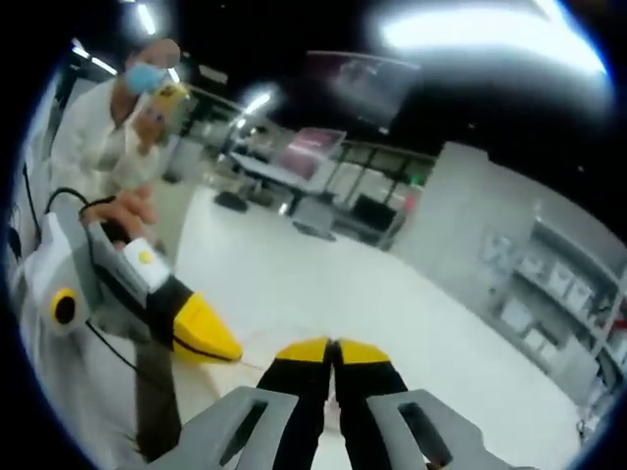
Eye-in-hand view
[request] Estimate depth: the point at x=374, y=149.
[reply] 437cm.
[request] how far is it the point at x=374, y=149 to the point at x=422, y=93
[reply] 222cm.
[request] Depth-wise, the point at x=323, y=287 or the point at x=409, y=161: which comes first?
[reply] The point at x=323, y=287.
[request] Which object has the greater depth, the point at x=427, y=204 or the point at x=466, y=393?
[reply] The point at x=427, y=204.
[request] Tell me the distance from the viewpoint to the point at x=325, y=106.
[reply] 69cm.
